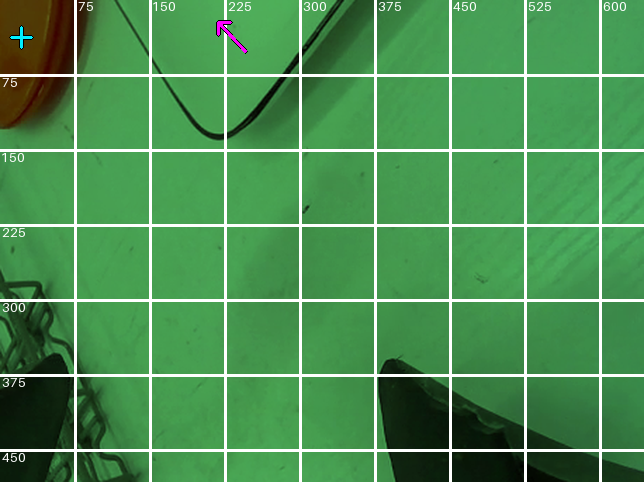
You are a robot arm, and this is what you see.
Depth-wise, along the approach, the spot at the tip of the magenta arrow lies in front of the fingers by 169 mm.
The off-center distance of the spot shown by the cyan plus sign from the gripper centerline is 135 mm to the left.
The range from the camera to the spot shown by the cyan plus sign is 339 mm.
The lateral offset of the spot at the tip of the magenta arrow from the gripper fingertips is 7 mm to the left.
